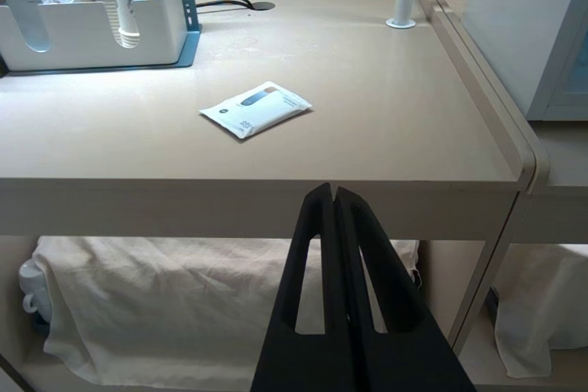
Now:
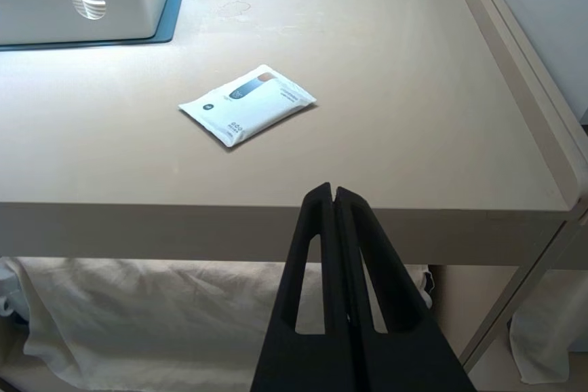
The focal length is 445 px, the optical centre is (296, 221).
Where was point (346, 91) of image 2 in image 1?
[337, 100]
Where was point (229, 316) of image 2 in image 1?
[235, 312]
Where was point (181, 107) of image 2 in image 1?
[201, 111]
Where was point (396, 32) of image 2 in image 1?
[379, 59]
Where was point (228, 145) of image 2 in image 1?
[240, 137]
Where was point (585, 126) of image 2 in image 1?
[530, 121]
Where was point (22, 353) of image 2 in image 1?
[41, 351]
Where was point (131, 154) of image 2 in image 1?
[161, 145]
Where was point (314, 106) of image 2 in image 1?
[310, 110]
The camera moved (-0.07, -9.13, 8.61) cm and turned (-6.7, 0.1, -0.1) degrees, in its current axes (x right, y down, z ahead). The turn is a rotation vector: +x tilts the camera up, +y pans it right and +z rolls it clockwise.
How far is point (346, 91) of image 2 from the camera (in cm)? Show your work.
In image 1: (337, 100)
Lens distortion: small
With the camera's turn undone = (337, 100) rotated by (6.7, -0.1, 0.1) degrees = (338, 42)
Disparity in y = 42 - 91 = -49 px
Pixels from centre = 42 - 221 = -179 px
Depth = (focal length * move down - pixels from centre * move ahead) / disparity = (445 * (-9.13) - (-179) * 8.61) / (-49) = (-4062.85 - (-1541.19)) / (-49) = -2521.66 / (-49) = 51.5 cm
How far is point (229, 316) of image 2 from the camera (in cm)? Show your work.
In image 1: (235, 312)
Lens distortion: small
With the camera's turn undone = (235, 312) rotated by (6.7, -0.1, 0.1) degrees = (235, 259)
Disparity in y = 259 - 316 = -57 px
Pixels from centre = 259 - 221 = 38 px
Depth = (focal length * move down - pixels from centre * move ahead) / disparity = (445 * (-9.13) - 38 * 8.61) / (-57) = (-4062.85 - 327.18) / (-57) = -4390.03 / (-57) = 77.0 cm
